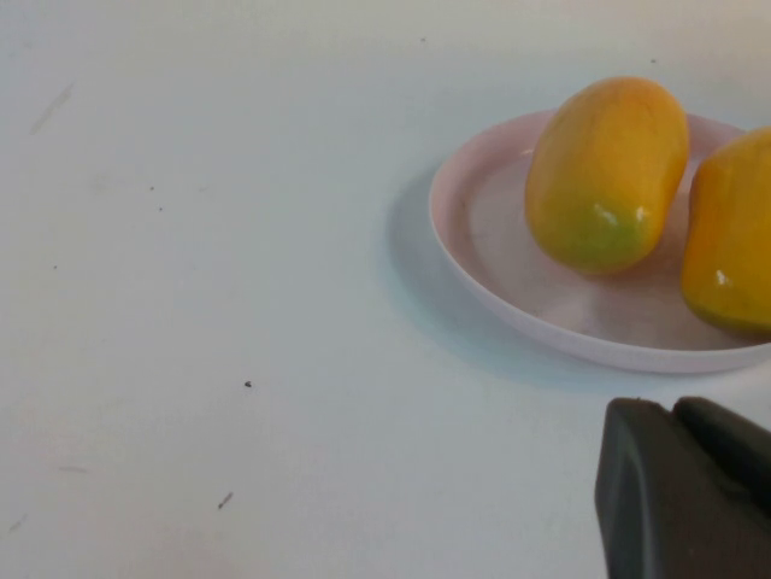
Prompt: Which direction, left or right, would you tug the mango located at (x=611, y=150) to get it nearer the middle of the image?
Response: left

Prompt: Does the pink plate located at (x=628, y=320) appear somewhere other than left of the photo's centre?
Response: yes

